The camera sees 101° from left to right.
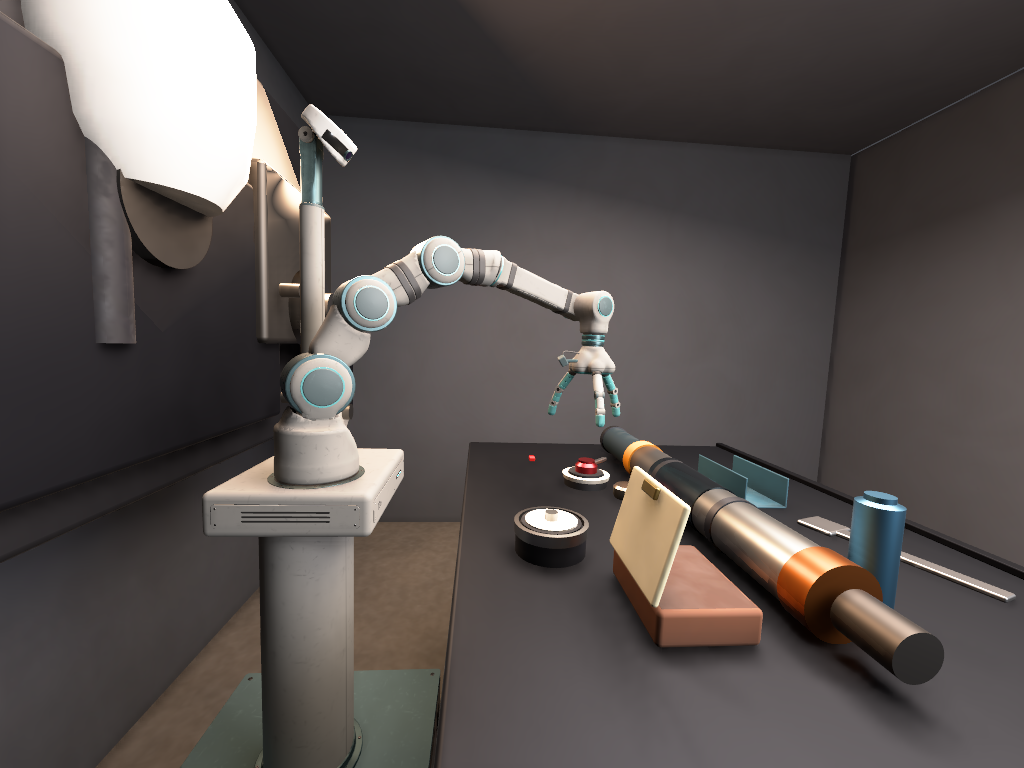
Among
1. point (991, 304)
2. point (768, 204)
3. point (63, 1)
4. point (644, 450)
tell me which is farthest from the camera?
point (768, 204)

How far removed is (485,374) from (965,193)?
2.68 meters

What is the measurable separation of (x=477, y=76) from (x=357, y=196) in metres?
0.97

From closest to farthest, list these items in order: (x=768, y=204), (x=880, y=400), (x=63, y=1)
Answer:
(x=63, y=1)
(x=880, y=400)
(x=768, y=204)

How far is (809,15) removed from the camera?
1.62 meters

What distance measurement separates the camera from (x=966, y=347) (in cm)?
209.5

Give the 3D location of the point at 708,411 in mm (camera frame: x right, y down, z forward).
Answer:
(1321, 185, 2821)

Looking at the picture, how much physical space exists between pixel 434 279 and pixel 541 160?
209.1 cm

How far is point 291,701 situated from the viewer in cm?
78.0

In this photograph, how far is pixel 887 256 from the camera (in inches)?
99.09

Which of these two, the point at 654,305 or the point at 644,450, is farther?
the point at 654,305

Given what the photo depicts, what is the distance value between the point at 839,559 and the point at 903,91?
8.860 ft

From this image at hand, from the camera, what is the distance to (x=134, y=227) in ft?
2.58

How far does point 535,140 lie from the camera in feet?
8.44

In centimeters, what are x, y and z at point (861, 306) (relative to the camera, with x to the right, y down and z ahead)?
(223.1, -49.5, 268.0)

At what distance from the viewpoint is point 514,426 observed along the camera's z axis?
273.1 centimetres

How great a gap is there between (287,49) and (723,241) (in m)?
2.60

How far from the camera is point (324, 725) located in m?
0.81

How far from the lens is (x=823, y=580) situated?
53.6 centimetres

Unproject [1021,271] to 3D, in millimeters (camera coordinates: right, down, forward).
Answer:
(2293, -506, 1889)

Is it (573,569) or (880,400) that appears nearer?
(573,569)

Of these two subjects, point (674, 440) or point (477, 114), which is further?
point (674, 440)

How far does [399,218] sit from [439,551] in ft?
6.50
